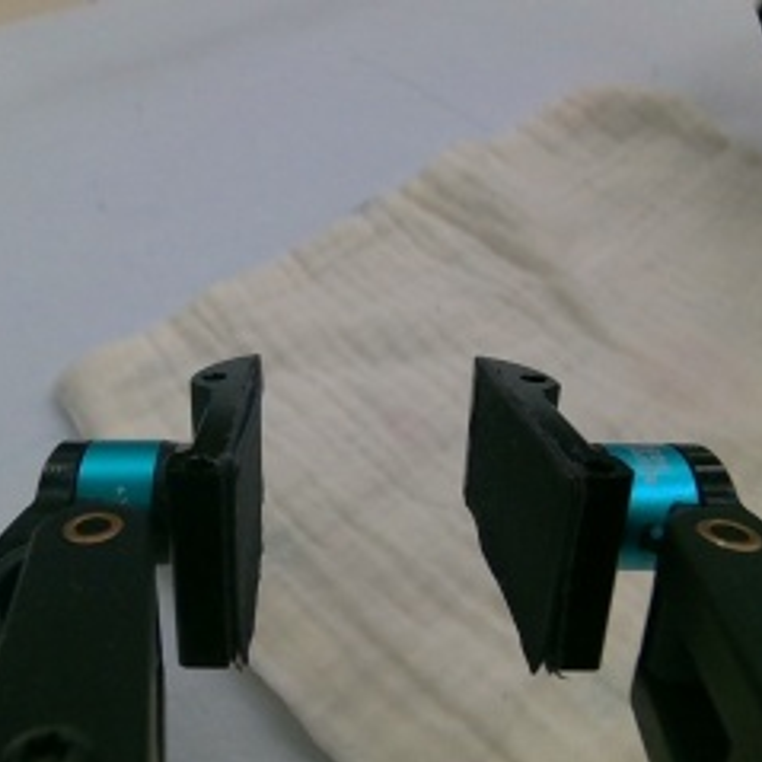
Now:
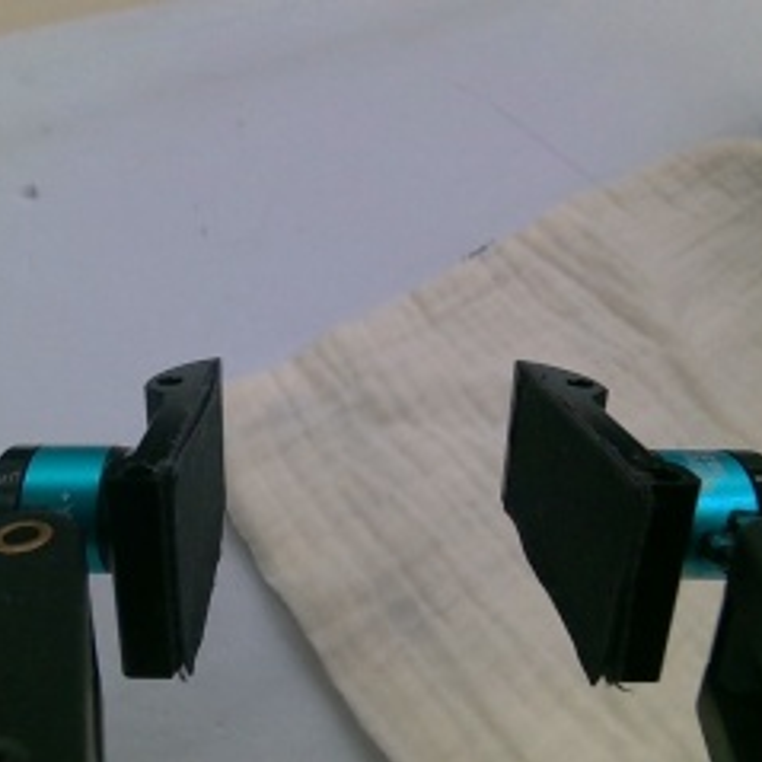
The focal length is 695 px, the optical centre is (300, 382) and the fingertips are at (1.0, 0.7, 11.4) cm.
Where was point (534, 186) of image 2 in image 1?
[417, 144]
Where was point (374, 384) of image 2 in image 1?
[249, 336]
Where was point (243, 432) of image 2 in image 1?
[114, 390]
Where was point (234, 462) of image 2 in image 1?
[103, 418]
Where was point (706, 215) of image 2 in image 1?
[591, 159]
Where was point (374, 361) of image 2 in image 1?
[249, 315]
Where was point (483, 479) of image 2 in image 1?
[362, 416]
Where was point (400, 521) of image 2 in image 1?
[273, 458]
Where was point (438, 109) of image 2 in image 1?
[323, 83]
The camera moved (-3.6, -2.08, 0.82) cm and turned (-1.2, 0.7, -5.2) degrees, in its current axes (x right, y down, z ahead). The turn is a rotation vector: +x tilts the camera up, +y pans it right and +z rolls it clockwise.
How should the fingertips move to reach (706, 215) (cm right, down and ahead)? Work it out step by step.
Match in image 1: (591, 159)
Lens distortion: small
Without the rotation = (591, 159) rotated by (1.2, -0.7, 5.2) degrees = (603, 171)
Disparity in x = 603 − 706 = -103 px
Pixels from centre = 603 − 300 = 303 px
Depth = (focal length × move right − pixels from centre × move ahead) ÷ disparity = (695 × (-3.6) − 303 × 0.82) ÷ (-103) = (-2502 − 248.46) ÷ (-103) = -2750.46 ÷ (-103) = 26.7 cm
Right of the camera ≈ 15.8 cm
Down from the camera ≈ -6.5 cm
Offset = (right, down, depth) − fingertips = (15.8, -6.5, 26.7) − (1.0, 0.7, 11.4) = (14.8, -7.2, 15.3) cm
Between the fingers? no
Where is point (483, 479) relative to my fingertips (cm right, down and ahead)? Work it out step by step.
Match in image 1: (362, 416)
Lens distortion: small
Without the rotation = (362, 416) rotated by (1.2, -0.7, 5.2) degrees = (351, 406)
Disparity in x = 351 − 483 = -132 px
Pixels from centre = 351 − 300 = 51 px
Depth = (focal length × move right − pixels from centre × move ahead) ÷ disparity = (695 × (-3.6) − 51 × 0.82) ÷ (-132) = (-2502 − 41.82) ÷ (-132) = -2543.82 ÷ (-132) = 19.3 cm
Right of the camera = (x − centre x) × depth ÷ focal length = (483 − 300) × 19.3 ÷ 695 = 5.1 cm
Down from the camera = (y − centre y) × depth ÷ focal length = (479 − 382) × 19.3 ÷ 695 = 2.7 cm
Offset = (right, down, depth) − fingertips = (5.1, 2.7, 19.3) − (1.0, 0.7, 11.4) = (4.1, 2.0, 7.9) cm
Between the fingers? no
